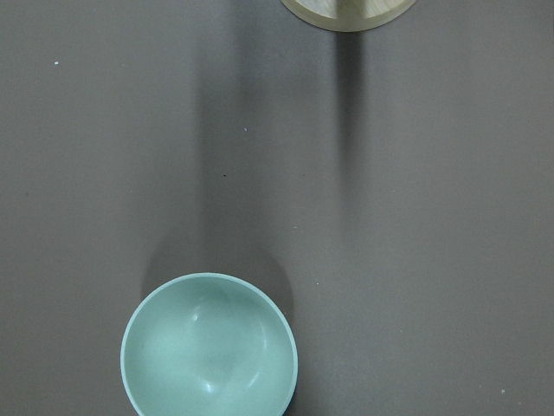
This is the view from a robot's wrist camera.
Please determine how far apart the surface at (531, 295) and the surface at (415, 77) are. Best guess: 8.2 in.
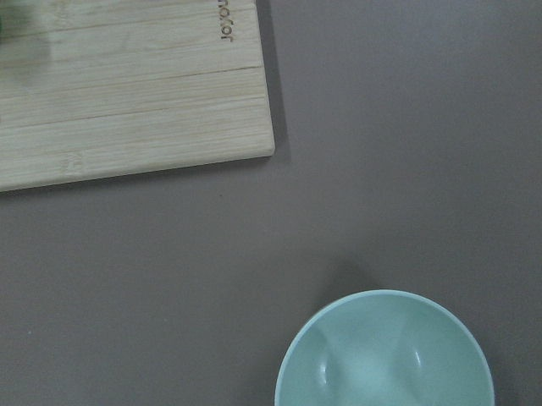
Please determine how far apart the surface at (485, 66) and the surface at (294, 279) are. Best guess: 8.9 in.
